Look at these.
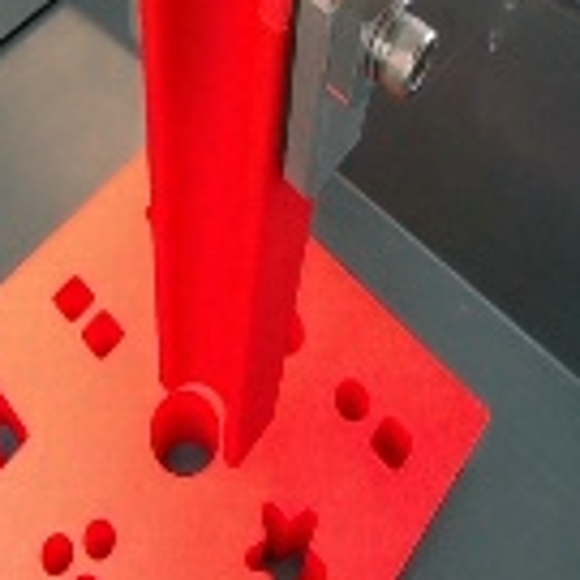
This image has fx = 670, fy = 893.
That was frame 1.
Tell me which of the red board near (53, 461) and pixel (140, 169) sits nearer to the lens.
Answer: red board near (53, 461)
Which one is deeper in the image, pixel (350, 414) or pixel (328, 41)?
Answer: pixel (350, 414)
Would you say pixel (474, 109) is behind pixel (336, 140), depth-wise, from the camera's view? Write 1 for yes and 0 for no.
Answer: 1
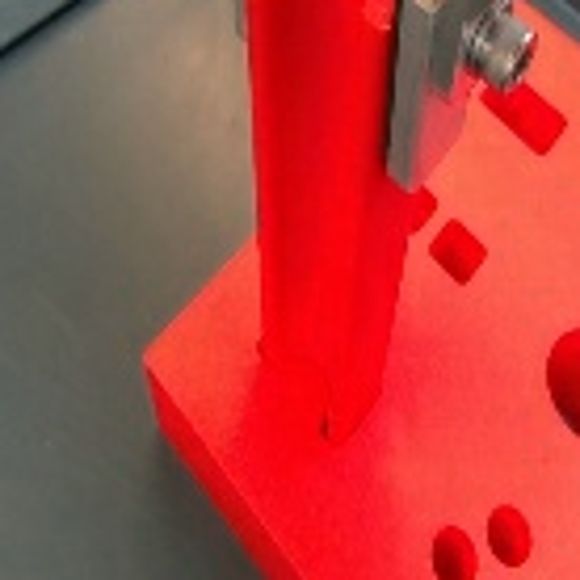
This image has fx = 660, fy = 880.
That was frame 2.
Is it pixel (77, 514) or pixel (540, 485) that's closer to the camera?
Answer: pixel (540, 485)
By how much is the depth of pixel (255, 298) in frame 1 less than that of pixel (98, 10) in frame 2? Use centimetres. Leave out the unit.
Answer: 18.1
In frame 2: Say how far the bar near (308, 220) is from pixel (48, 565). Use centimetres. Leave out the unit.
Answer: 15.5
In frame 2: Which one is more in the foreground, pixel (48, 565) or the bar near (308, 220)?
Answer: bar near (308, 220)
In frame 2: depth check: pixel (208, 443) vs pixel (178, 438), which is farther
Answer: pixel (178, 438)
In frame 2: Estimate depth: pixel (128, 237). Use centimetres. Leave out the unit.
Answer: 30.4
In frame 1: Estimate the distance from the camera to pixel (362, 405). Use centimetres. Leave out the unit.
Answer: 36.5
